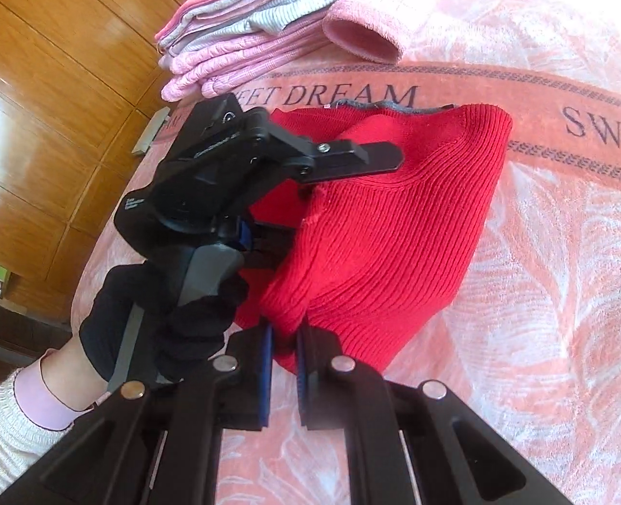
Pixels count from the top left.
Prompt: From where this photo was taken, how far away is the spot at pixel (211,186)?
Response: 14.6 cm

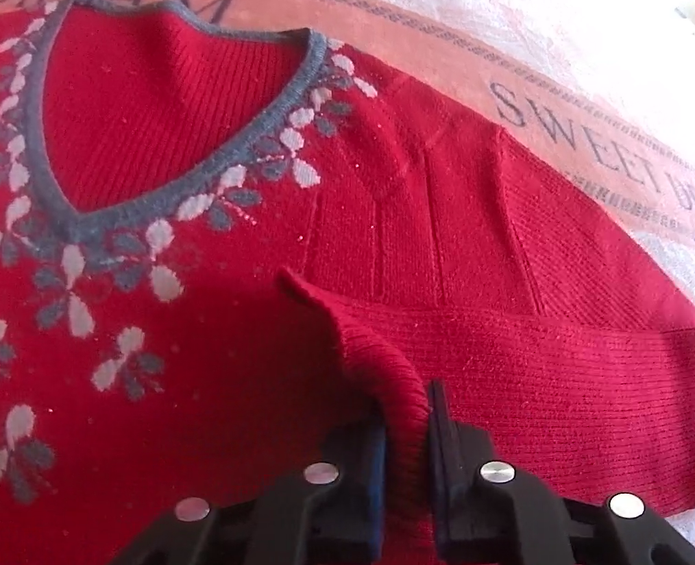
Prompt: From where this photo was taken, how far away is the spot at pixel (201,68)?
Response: 17.3 cm

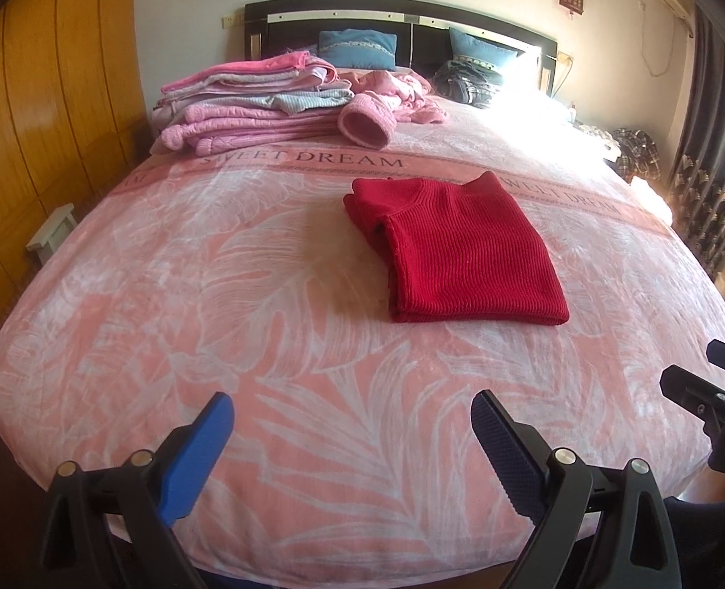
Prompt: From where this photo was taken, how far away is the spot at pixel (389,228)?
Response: 29.2 cm

